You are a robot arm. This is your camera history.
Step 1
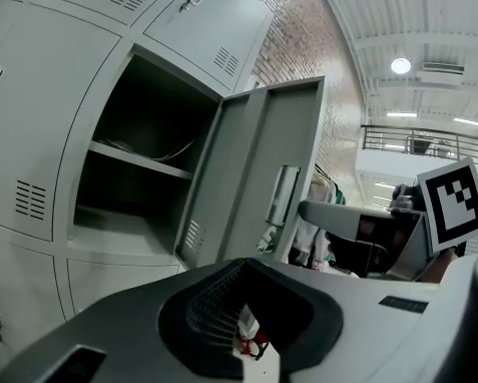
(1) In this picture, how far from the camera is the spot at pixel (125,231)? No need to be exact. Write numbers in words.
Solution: thirty-six centimetres
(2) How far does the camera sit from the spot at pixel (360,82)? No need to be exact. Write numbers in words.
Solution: three hundred forty-three centimetres
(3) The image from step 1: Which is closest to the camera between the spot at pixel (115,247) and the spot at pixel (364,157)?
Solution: the spot at pixel (115,247)
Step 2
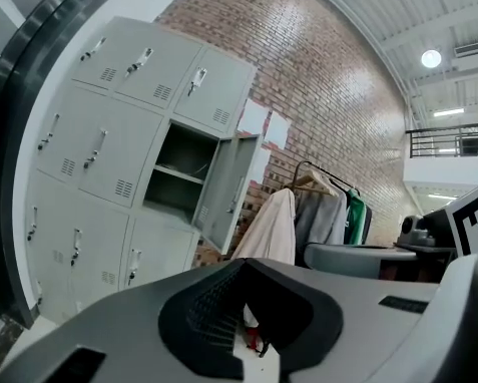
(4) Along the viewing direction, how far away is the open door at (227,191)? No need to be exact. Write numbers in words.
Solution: fifty-four centimetres
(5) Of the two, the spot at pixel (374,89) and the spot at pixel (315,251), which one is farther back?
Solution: the spot at pixel (374,89)
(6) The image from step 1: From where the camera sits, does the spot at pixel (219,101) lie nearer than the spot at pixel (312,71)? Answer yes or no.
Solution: yes
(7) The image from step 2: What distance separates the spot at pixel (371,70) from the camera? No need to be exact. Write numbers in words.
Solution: one hundred eighty-eight centimetres
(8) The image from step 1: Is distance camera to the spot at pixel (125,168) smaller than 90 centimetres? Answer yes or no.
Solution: yes
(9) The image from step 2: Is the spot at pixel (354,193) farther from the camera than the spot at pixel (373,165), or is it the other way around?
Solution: the spot at pixel (373,165)
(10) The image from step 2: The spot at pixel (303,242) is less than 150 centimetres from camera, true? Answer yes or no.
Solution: yes
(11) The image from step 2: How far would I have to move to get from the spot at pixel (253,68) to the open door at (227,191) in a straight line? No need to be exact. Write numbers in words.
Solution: sixty-nine centimetres
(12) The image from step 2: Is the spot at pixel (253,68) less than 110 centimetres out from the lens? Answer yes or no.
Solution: yes
